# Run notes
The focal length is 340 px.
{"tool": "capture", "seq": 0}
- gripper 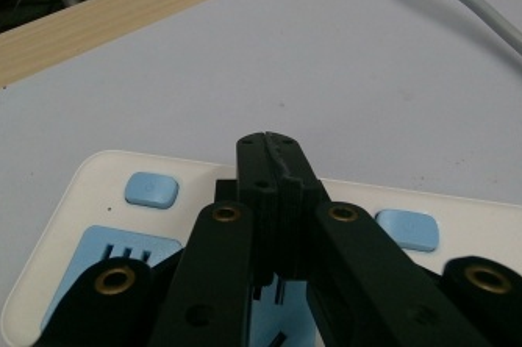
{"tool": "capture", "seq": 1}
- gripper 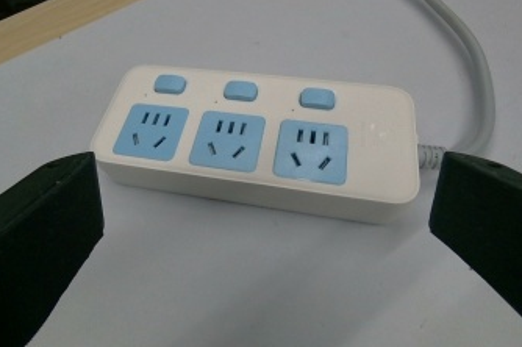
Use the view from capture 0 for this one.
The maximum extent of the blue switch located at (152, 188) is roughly 0.02 metres.
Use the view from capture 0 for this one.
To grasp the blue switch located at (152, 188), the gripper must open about 0.01 metres.
